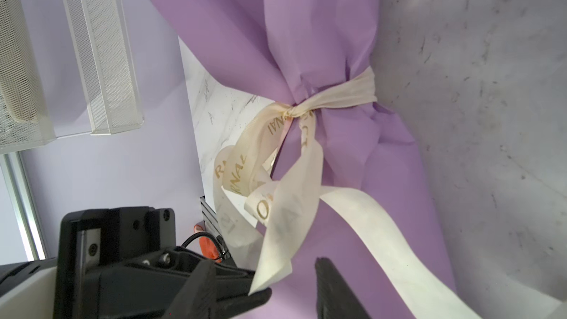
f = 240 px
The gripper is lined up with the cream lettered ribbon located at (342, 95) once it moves 4.7 centimeters right and 4.5 centimeters up.
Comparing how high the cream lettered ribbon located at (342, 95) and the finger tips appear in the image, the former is higher.
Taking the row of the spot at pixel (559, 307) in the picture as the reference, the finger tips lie above it.
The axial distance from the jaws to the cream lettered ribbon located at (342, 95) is 6.8 centimeters.
